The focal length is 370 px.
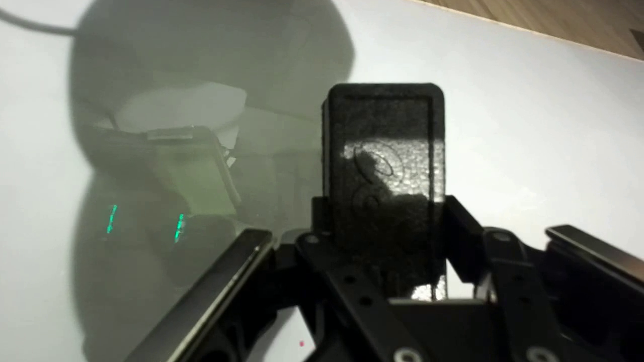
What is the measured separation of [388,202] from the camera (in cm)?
15.1

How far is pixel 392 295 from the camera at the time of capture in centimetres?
14.5

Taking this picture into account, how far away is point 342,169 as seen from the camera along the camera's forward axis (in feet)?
0.502

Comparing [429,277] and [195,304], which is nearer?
[195,304]

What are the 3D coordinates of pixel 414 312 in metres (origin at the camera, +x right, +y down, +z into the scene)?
(0.023, 0.033, 0.092)

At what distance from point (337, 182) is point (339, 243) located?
2.5 cm

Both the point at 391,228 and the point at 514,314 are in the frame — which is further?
the point at 391,228

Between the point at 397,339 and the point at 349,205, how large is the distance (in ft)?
0.265

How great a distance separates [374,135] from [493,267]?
75mm

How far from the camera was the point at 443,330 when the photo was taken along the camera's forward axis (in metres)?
0.086

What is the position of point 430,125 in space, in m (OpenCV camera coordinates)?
(0.047, -0.024, 0.158)

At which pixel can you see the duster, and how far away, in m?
(387,151), 0.156 m

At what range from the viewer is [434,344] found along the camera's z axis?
82 mm

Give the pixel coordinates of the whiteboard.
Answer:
(513, 126)

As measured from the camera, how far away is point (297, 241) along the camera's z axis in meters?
0.123

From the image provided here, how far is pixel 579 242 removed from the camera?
11.8 cm

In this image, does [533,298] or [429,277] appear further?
[429,277]

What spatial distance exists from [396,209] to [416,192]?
11 mm

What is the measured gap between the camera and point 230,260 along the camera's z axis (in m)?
0.109
